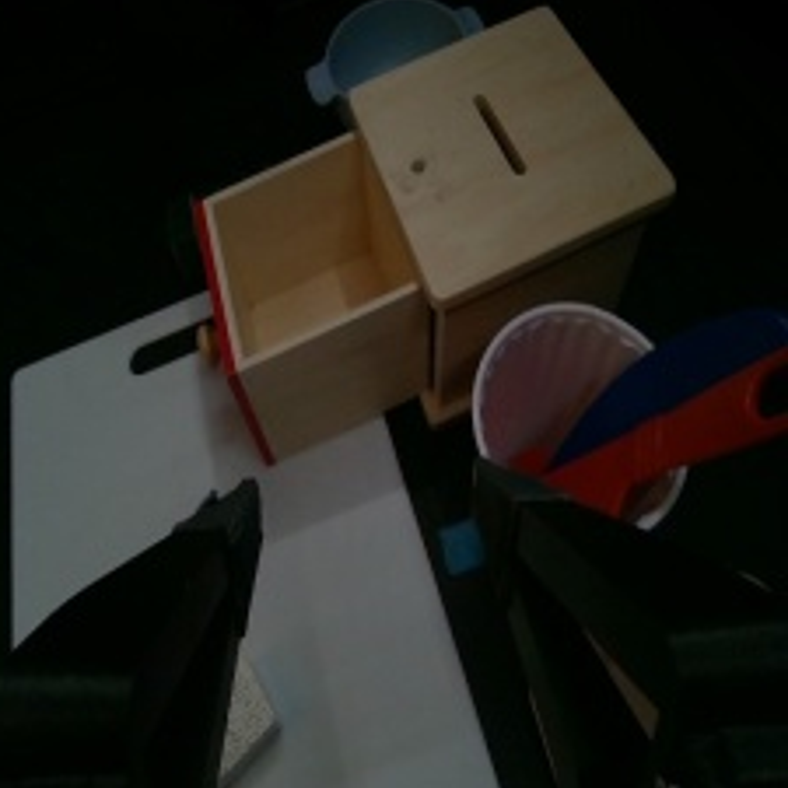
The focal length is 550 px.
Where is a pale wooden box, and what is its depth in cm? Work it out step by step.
Location: (492, 176)
Endpoints: (228, 377), (618, 104)
Size in pixels = √((618 − 228)² + (377 − 104)²) = 476 px
True size ≈ 26.2 cm
Distance from the camera = focal length × true size ÷ size in pixels = 550 × 26.2 ÷ 476 = 30.3 cm
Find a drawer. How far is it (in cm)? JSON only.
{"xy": [267, 243], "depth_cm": 41.1}
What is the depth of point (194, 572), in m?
0.096
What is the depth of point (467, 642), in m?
0.336
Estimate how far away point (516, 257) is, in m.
0.298
